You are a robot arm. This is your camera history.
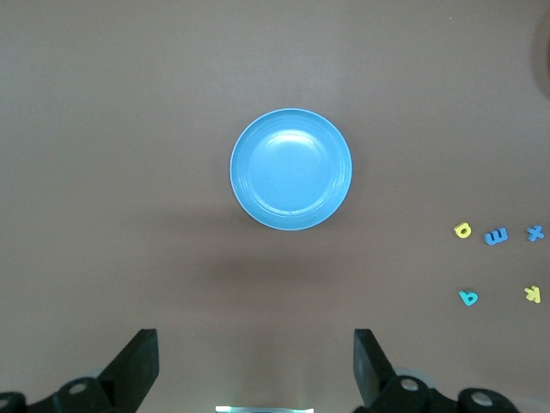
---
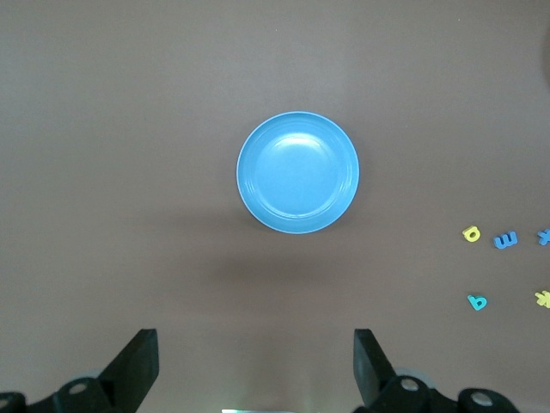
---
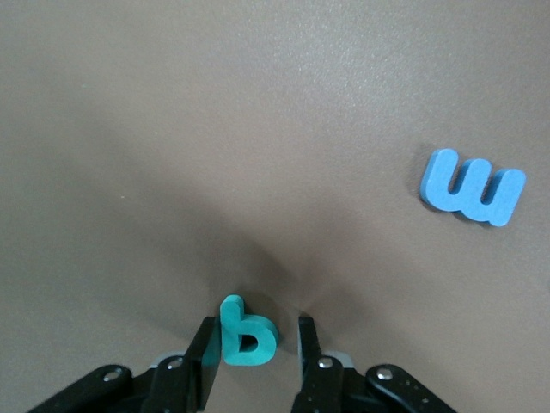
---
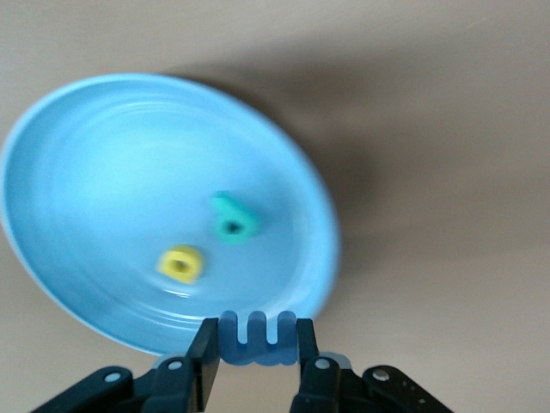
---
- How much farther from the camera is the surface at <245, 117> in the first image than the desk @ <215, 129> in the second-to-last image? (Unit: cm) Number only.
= 40
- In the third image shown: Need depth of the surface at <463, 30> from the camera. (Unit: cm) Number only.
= 13
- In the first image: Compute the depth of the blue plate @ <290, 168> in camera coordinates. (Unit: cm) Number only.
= 56
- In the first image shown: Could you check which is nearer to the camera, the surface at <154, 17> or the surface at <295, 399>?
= surface at <154, 17>
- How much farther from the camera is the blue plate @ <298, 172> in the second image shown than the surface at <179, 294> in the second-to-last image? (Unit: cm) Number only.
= 40
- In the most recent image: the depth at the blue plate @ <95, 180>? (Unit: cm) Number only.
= 20
